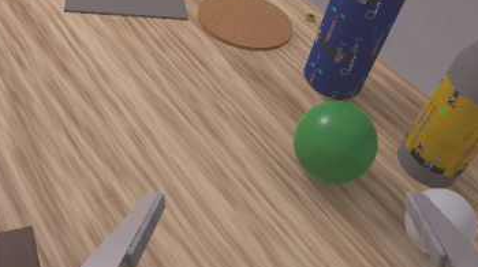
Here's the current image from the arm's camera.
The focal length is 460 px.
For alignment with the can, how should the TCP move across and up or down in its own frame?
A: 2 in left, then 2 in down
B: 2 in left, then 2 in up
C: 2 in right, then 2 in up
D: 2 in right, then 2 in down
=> C
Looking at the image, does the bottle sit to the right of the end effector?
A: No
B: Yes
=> B
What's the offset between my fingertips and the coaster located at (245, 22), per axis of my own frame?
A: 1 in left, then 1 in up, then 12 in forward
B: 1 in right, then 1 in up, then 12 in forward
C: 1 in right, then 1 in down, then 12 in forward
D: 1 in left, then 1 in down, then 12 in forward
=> A
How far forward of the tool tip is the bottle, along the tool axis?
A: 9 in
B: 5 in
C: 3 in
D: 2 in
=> B
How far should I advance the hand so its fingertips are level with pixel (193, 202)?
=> 4 in
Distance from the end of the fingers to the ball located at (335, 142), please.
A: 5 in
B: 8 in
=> A
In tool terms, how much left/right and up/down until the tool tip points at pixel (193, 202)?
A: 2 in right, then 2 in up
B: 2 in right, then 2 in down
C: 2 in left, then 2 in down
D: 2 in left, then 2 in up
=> C
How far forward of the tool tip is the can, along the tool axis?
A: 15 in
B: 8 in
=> B
